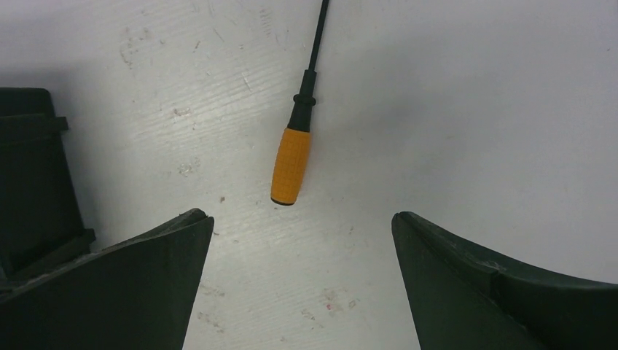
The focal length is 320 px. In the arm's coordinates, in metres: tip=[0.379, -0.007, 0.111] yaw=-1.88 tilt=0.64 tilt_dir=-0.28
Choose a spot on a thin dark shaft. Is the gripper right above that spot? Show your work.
Thin dark shaft: pixel (314, 57)
Where the gripper would land: (304, 173)
Offset right in the image: about 0.007 m
Offset up in the image: about 0.081 m
Image right, in the arm's axes = (cos(yaw), sin(yaw)) = (cos(-1.88), sin(-1.88)) = (-0.304, -0.953)
Image up, in the arm's axes = (-sin(yaw), cos(yaw)) = (0.953, -0.304)
Move = offset right * image right + offset up * image up = 0.007 * (-0.304, -0.953) + 0.081 * (0.953, -0.304) = (0.075, -0.031) m
Goal = tip + move = (0.379, -0.007) + (0.075, -0.031) = (0.454, -0.038) m
Length of the move = sqrt(0.075^2 + (-0.031)^2) = 0.081 m
Lined up (within 0.02 m)? 0.081 >= 0.02, so no
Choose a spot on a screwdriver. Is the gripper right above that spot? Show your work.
Screwdriver: pixel (294, 146)
Where the gripper would land: (304, 173)
Offset right in the image: about -0.006 m
Offset up in the image: about 0.020 m
Image right, in the arm's axes = (cos(yaw), sin(yaw)) = (cos(-1.88), sin(-1.88)) = (-0.304, -0.953)
Image up, in the arm's axes = (-sin(yaw), cos(yaw)) = (0.953, -0.304)
Move = offset right * image right + offset up * image up = -0.006 * (-0.304, -0.953) + 0.020 * (0.953, -0.304) = (0.021, 0.000) m
Goal = tip + move = (0.379, -0.007) + (0.021, 0.000) = (0.400, -0.007) m
Length of the move = sqrt(0.021^2 + 0.000^2) = 0.021 m
Lined up (within 0.02 m)? 0.021 >= 0.02, so no
